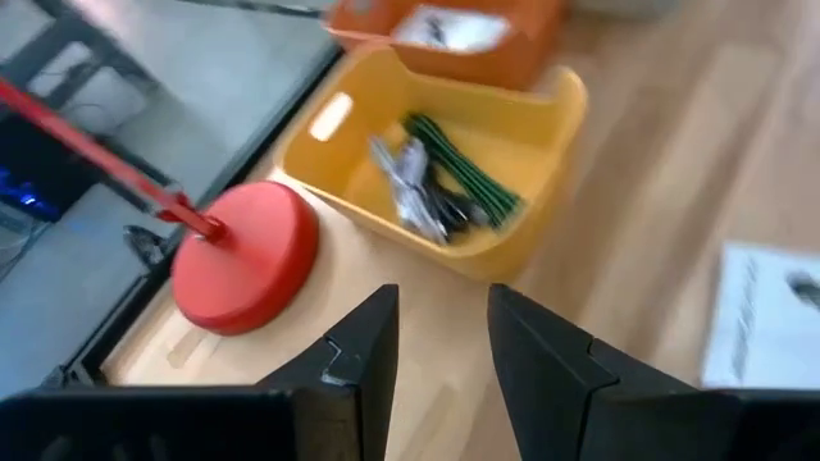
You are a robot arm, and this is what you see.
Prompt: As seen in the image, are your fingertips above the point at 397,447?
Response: yes

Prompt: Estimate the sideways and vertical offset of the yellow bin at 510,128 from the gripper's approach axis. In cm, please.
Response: right by 6.5 centimetres and up by 2.2 centimetres

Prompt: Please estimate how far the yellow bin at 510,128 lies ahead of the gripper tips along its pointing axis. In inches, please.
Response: around 9.3 inches

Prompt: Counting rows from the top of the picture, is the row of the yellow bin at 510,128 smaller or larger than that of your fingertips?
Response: smaller

